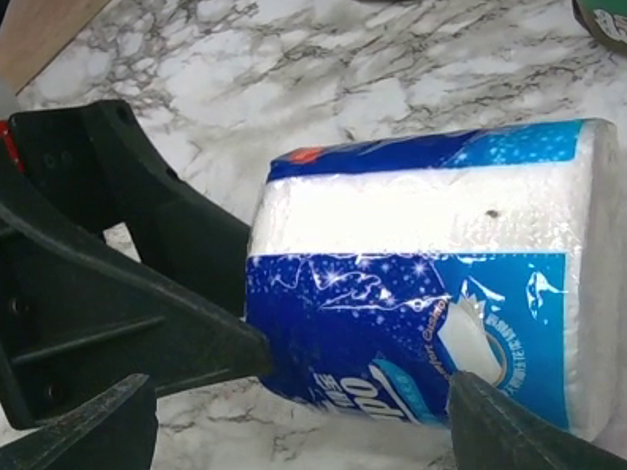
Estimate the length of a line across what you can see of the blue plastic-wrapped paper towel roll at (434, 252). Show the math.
Real span ~ 8.9 cm
Edge pixels: (427, 422), (439, 136)
Span in pixels = sqrt((439 - 427)**2 + (422 - 136)**2) = 286 px
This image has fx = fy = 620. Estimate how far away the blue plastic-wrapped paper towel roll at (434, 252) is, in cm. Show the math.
Depth = focal length * real span / span in pixels = 620 * 8.9 / 286 = 19.3 cm
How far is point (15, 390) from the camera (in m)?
0.193
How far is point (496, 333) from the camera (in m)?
0.168
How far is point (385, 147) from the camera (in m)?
0.201
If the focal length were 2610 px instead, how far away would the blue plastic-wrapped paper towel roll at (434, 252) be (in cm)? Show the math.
Depth = focal length * real span / span in pixels = 2610 * 8.9 / 286 = 81.2 cm
